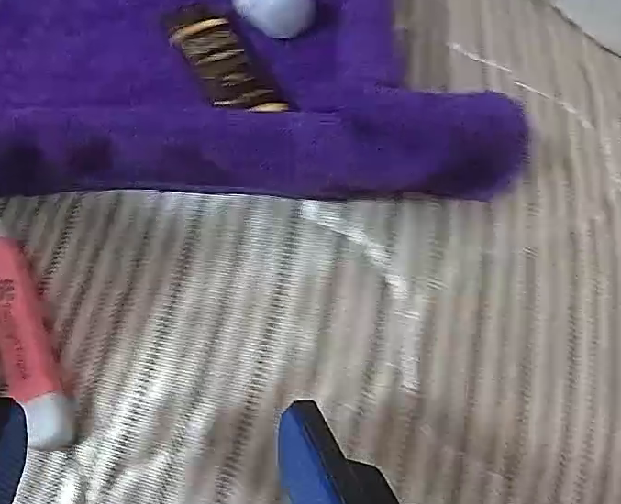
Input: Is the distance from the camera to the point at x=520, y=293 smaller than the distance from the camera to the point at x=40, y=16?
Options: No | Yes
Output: Yes
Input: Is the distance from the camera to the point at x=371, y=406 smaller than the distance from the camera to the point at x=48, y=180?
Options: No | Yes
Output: Yes
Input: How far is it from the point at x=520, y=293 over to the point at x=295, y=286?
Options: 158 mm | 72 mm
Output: 72 mm
